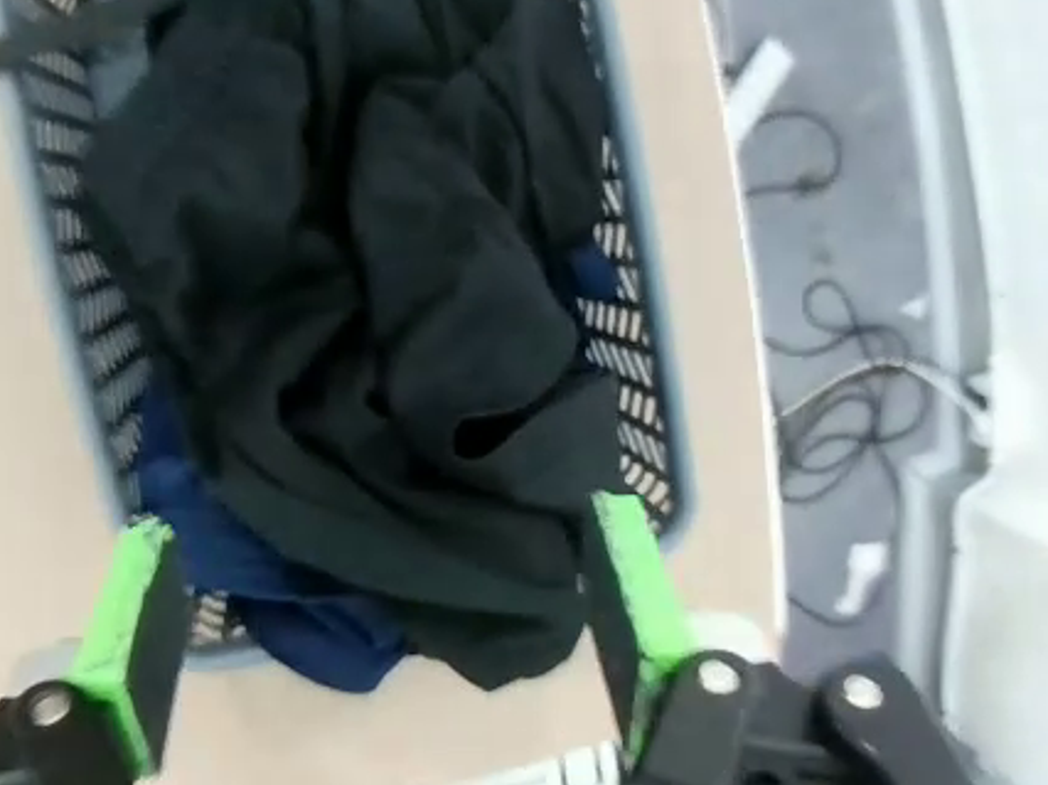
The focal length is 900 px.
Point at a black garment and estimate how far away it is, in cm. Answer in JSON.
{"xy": [264, 151], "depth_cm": 27.3}
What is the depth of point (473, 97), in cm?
29.6
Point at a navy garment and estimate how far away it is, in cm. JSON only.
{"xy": [335, 633], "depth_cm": 32.5}
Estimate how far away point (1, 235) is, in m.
0.409
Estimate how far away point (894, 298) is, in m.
1.490
